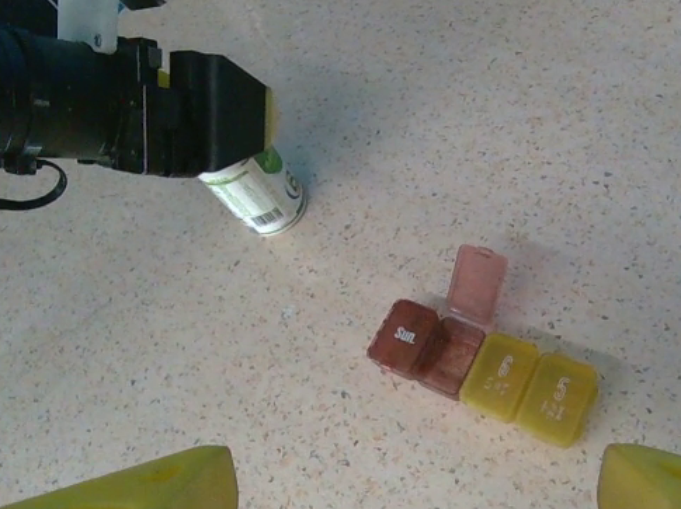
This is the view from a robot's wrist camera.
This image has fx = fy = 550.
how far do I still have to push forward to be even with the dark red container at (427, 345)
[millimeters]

About 178 mm.

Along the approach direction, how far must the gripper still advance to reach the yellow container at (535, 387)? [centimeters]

Still 14.3 cm.

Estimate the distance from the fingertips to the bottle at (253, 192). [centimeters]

28.5 cm in a straight line.

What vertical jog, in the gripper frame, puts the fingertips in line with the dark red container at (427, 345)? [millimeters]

The gripper should go 94 mm down.

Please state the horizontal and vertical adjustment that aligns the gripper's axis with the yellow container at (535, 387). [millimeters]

Go 59 mm right and 95 mm down.

